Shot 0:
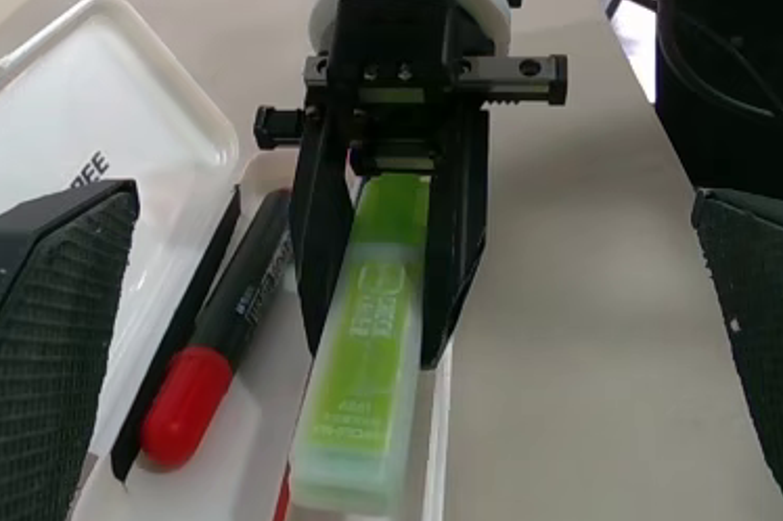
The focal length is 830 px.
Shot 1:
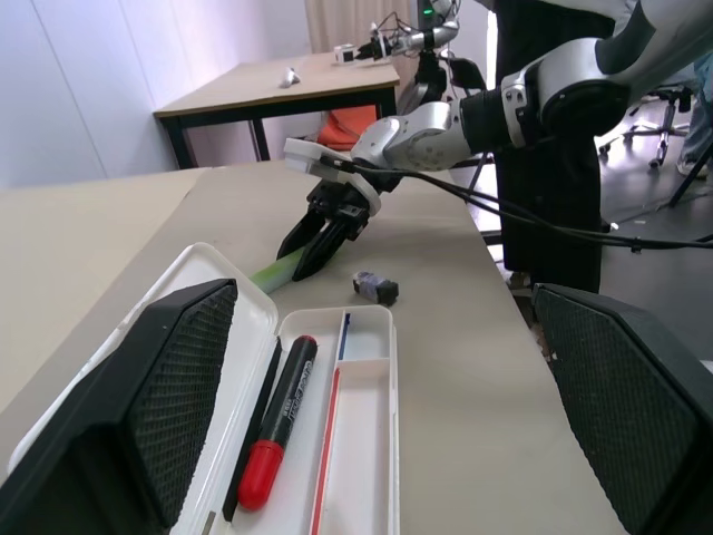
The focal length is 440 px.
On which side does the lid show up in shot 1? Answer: Left.
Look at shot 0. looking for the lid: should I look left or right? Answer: Left.
